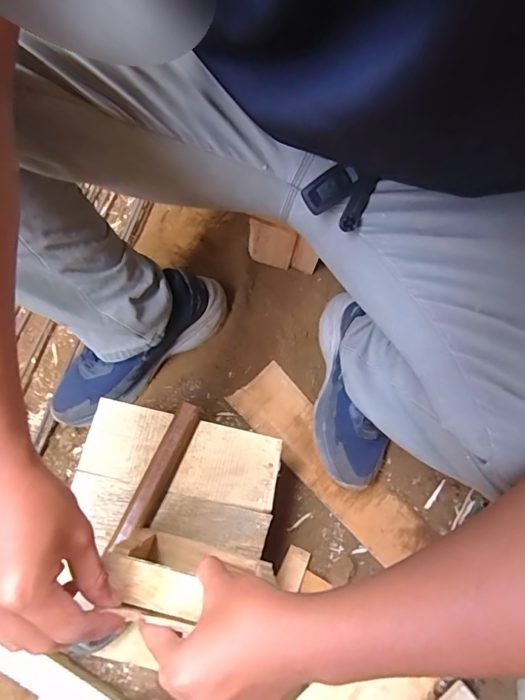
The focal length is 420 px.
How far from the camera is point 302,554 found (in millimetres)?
585

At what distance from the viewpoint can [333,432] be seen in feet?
1.981

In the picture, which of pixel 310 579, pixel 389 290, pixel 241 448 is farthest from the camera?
pixel 310 579

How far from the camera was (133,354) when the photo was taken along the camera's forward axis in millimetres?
564

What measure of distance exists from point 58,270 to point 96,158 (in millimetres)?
134

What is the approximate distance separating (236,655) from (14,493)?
17.2 cm

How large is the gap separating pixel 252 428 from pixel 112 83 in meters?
0.430

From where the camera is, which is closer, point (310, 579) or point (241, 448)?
point (241, 448)

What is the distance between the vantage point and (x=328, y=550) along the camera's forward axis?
0.606m

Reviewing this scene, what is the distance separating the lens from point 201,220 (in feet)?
2.368

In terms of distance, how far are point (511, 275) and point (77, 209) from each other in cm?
39.5

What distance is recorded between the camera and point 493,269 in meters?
0.303

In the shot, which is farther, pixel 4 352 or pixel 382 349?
pixel 382 349

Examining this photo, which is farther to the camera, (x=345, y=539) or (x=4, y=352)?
(x=345, y=539)

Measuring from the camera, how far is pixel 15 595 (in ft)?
0.792

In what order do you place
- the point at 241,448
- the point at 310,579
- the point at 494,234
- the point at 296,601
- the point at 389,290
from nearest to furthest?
the point at 296,601 → the point at 494,234 → the point at 389,290 → the point at 241,448 → the point at 310,579

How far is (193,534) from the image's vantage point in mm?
486

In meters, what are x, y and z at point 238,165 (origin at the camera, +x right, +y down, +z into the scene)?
(-0.023, -0.174, 0.400)

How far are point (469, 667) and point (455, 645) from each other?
0.012m

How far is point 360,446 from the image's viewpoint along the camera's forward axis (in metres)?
0.596

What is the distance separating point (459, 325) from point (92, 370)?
0.473m

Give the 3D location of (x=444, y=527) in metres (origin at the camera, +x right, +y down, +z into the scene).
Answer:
(0.271, 0.265, 0.632)

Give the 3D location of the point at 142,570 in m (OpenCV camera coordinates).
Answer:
(-0.096, 0.177, 0.340)
